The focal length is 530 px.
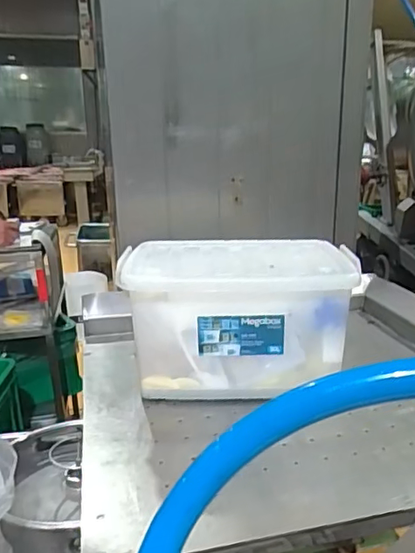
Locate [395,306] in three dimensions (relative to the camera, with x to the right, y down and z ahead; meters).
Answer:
(0.518, 0.082, 1.435)

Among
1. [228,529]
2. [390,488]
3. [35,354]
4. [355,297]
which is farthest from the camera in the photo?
[35,354]

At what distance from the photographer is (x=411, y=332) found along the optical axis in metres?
1.27

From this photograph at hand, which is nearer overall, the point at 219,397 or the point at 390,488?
the point at 390,488

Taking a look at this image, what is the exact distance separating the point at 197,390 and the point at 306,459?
250 millimetres

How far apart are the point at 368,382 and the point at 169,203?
166.9cm

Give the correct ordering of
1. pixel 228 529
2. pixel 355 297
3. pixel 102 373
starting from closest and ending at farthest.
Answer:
pixel 228 529 → pixel 102 373 → pixel 355 297

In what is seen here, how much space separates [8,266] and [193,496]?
5.887ft

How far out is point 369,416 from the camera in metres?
1.00

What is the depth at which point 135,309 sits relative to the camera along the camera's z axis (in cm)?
95.9

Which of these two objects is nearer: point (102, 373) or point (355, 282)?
point (355, 282)

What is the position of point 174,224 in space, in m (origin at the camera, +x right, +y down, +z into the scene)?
(-0.110, -0.171, 1.815)

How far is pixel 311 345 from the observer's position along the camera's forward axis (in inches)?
38.06

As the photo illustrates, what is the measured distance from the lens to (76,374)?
1.80 m

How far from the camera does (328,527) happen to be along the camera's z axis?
69.1cm

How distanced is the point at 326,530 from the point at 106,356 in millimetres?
682

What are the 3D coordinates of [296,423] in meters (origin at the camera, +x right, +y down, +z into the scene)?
(0.026, 0.043, 0.150)

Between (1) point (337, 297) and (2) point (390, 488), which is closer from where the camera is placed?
(2) point (390, 488)

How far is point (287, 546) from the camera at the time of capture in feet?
2.22

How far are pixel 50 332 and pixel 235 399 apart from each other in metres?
0.81

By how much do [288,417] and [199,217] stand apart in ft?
5.32

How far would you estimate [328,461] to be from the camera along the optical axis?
0.84 meters

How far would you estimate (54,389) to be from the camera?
5.802 ft
